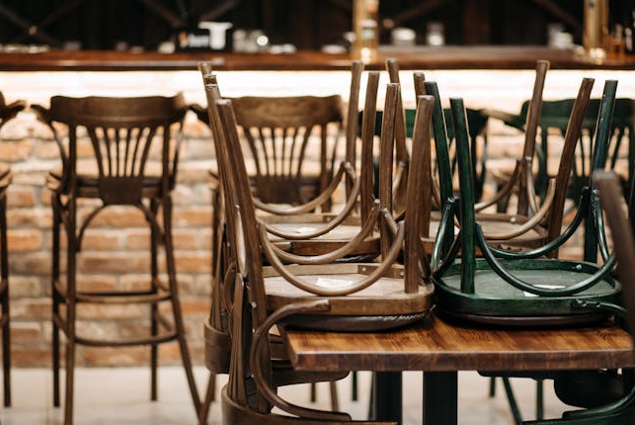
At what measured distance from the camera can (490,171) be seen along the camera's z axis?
5.75 meters

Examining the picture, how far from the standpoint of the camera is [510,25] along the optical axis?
1076 centimetres

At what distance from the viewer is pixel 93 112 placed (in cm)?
488

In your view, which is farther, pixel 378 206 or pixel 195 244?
pixel 195 244

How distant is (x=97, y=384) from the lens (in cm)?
587

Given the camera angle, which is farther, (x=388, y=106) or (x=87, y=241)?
(x=87, y=241)

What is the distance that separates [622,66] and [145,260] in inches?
74.4

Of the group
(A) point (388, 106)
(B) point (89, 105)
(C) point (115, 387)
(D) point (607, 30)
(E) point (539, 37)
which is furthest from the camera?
(E) point (539, 37)

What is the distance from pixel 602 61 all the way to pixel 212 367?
10.7ft

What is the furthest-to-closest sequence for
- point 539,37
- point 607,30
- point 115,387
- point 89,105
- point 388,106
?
point 539,37, point 607,30, point 115,387, point 89,105, point 388,106

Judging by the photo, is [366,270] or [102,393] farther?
[102,393]

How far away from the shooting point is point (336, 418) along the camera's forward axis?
265 centimetres

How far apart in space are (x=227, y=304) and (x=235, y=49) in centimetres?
559

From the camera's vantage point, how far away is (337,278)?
3.11 m

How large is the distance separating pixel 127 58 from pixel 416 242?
3.88m

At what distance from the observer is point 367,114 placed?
3638 mm

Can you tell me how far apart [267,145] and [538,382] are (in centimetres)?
168

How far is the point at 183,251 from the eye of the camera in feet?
20.1

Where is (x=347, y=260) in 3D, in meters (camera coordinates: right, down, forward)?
(0.06, 0.10, 3.56)

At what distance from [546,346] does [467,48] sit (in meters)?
5.84

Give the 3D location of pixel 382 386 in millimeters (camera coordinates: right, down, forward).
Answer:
(146, 391, 3721)

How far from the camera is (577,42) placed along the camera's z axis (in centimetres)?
1073

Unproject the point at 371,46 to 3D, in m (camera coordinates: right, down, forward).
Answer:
(0.21, -0.65, 6.54)
